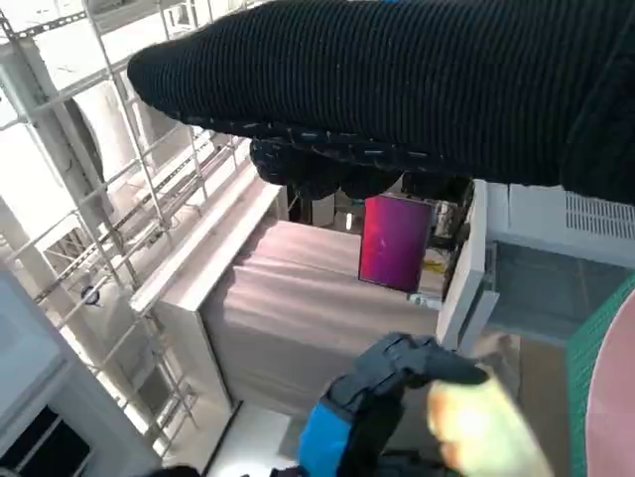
### What's the distance from my viewpoint to the surface at (373, 405), in meters?
0.221 m

### Please determine how far apart the glove near (417, 80) and the surface at (427, 137) are. (Unit: meters)
0.010 m

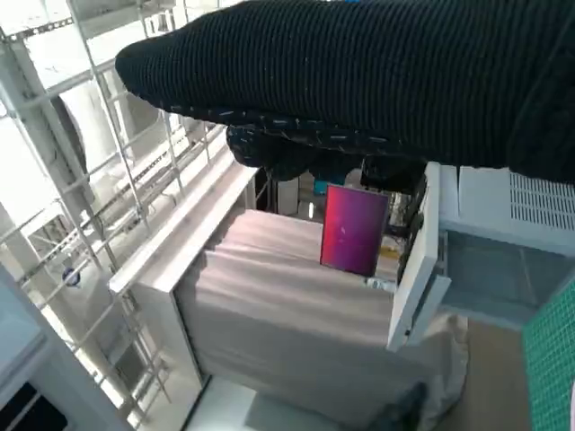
### What's the distance from my viewpoint to the surface at (427, 24), in meters?
0.061 m

### Please determine how far apart the surface at (429, 41) and the surface at (428, 31) are. (Unit: meters)
0.002 m

